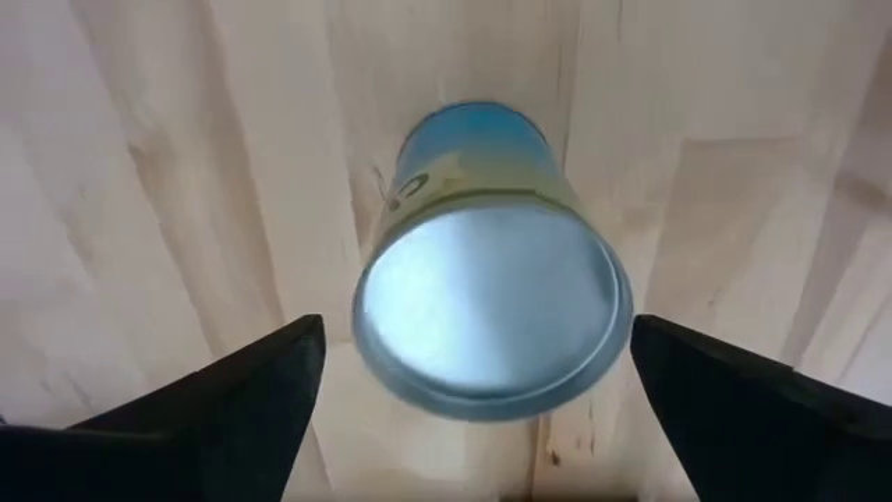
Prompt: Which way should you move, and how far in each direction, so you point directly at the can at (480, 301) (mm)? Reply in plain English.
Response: 2 mm left and 5 mm up to line up with the can at (480, 301).

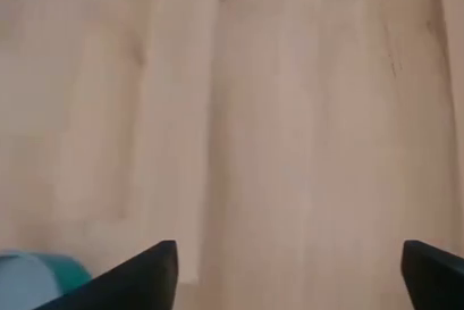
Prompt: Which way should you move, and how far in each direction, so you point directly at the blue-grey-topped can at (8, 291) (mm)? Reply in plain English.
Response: 139 mm left and 57 mm down to line up with the blue-grey-topped can at (8, 291).

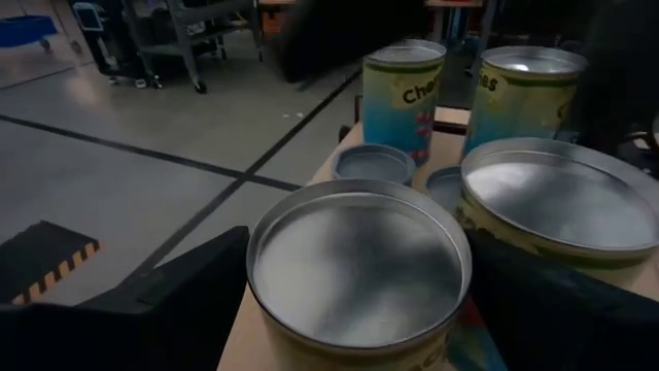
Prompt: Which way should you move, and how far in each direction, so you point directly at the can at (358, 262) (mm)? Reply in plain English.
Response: 2 mm left and 0 mm down to line up with the can at (358, 262).

